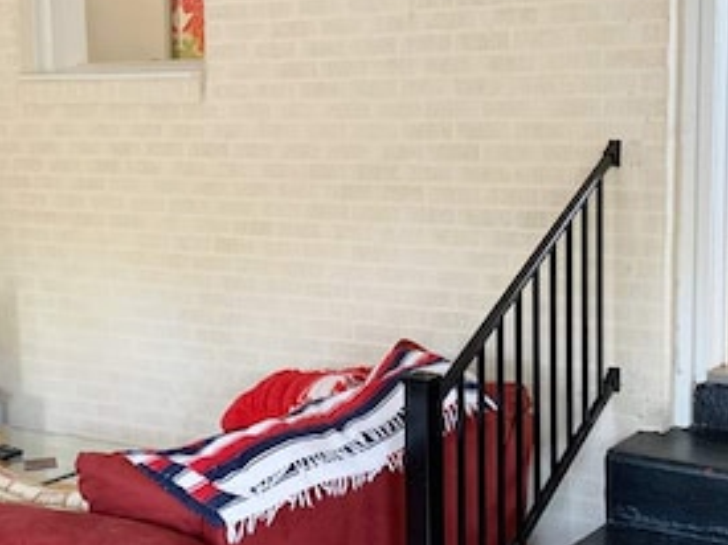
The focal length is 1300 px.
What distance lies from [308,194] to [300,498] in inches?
67.6

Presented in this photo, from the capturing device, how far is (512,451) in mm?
3319

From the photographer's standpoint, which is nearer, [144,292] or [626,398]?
[626,398]

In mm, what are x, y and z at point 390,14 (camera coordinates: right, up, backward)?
(80, 769, -3890)

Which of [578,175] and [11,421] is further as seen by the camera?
[11,421]

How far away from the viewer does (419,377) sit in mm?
2707

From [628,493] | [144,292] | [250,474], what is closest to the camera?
[250,474]

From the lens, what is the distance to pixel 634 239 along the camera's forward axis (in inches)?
138

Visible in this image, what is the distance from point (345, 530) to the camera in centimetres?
274

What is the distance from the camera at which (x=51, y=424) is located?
5.00 metres

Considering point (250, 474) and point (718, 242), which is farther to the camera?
point (718, 242)

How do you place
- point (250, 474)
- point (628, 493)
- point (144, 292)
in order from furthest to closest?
point (144, 292), point (628, 493), point (250, 474)

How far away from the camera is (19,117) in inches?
193

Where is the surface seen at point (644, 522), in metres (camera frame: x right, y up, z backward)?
(0.71, -0.63, -3.23)

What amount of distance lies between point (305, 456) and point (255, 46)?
1.93 meters

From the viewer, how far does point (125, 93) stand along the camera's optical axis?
15.1 feet

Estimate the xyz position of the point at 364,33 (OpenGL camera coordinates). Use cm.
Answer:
(0, 73, -395)

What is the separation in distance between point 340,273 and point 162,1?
6.94 ft

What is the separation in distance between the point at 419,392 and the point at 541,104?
1.23 metres

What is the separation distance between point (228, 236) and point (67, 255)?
799 mm

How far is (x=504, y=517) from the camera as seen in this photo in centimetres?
315

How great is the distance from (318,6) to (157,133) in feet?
2.72

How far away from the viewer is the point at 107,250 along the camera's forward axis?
474cm
